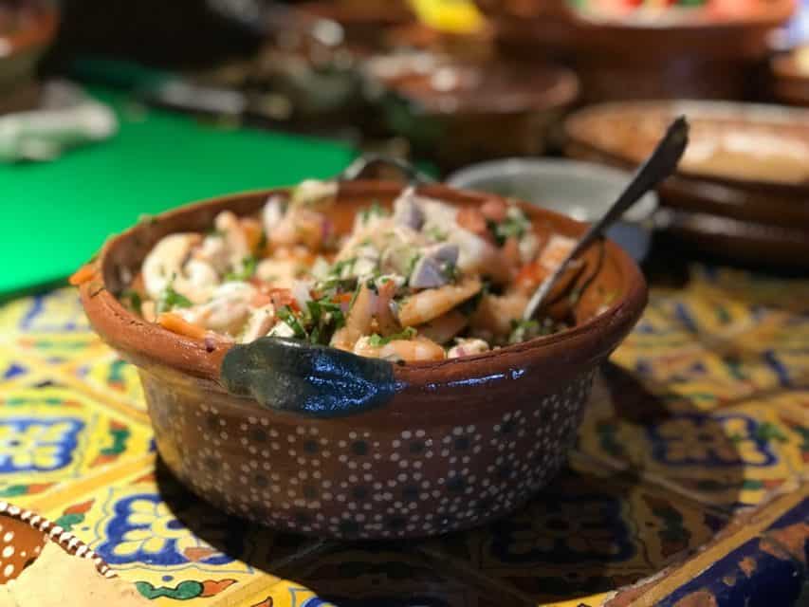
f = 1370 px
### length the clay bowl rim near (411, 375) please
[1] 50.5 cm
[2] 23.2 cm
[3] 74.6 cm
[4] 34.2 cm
[2]

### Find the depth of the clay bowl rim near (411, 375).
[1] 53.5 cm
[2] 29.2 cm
[1]

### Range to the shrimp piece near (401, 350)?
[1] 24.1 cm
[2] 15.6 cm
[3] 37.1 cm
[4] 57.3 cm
[4]

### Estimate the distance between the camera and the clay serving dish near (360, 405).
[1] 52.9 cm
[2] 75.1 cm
[1]

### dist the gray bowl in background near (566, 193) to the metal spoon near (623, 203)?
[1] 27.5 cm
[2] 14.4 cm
[1]

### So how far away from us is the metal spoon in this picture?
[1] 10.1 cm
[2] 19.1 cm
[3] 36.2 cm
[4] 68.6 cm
[4]

